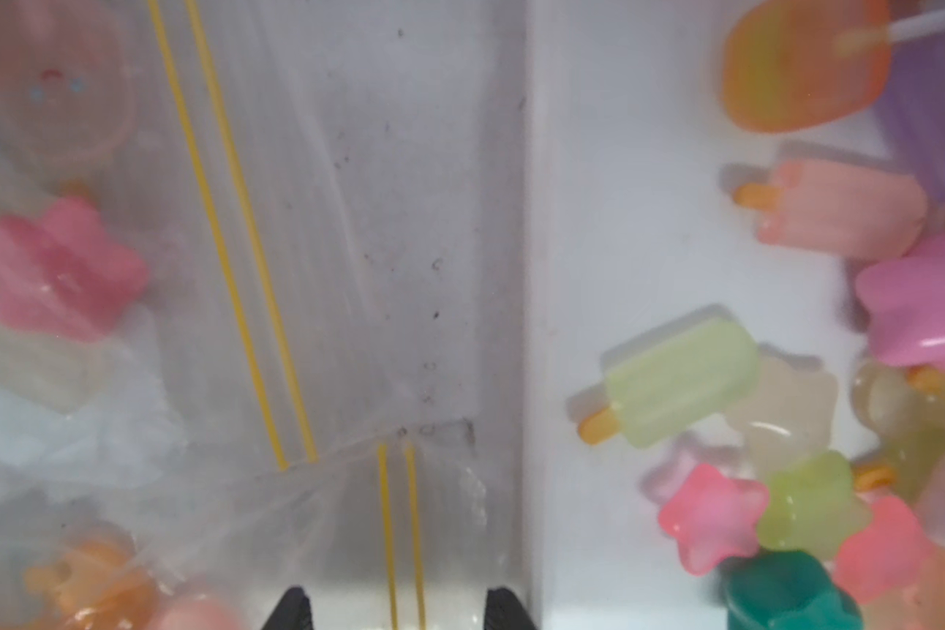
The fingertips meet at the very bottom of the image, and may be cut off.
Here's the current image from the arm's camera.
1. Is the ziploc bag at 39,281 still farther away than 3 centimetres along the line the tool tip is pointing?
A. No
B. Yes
A
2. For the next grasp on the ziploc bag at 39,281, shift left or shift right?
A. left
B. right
A
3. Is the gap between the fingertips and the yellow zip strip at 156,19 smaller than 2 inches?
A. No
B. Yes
A
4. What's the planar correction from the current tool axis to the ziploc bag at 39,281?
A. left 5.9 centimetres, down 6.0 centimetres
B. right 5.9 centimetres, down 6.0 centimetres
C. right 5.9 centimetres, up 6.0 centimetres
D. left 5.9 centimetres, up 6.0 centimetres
D
